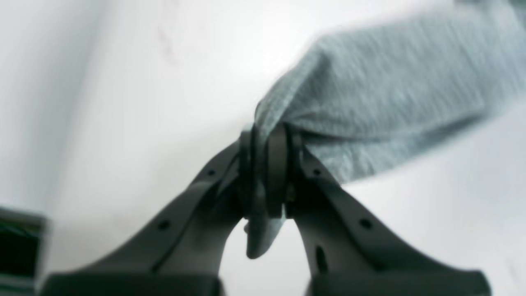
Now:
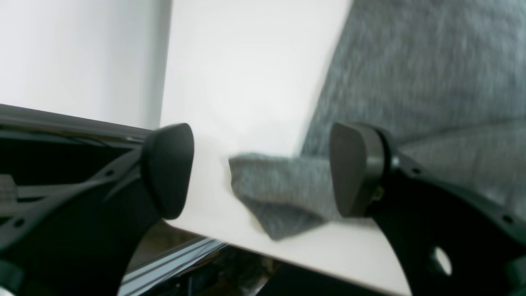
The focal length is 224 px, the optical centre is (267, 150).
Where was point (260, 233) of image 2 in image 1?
out of view
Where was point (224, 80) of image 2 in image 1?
[119, 161]
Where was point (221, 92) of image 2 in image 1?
[114, 172]
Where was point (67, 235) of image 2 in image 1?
on the gripper
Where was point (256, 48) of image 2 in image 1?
[149, 134]
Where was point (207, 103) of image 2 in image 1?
[99, 183]
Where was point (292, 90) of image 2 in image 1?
[173, 169]
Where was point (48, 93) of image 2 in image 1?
out of view
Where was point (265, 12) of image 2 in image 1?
[160, 105]
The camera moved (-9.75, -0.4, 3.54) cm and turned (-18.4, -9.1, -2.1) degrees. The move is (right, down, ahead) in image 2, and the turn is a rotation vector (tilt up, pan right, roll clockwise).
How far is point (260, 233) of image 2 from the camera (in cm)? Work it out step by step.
Same point in image 1: out of view, so can't triangulate
Estimated depth ≈ 25.2 cm
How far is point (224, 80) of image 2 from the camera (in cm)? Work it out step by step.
Same point in image 1: (119, 161)
Lens distortion: small
Without the rotation = (119, 161) rotated by (18.4, 9.1, 2.1) degrees = (162, 85)
Disparity in x = 162 - 224 = -62 px
Pixels from centre = 162 - 267 = -105 px
Depth = (focal length · move right - pixels from centre · move ahead) / disparity = (224 · (-9.75) - (-105) · 3.54) / (-62) = (-2184 - (-371.7)) / (-62) = -1812.3 / (-62) = 29.2 cm
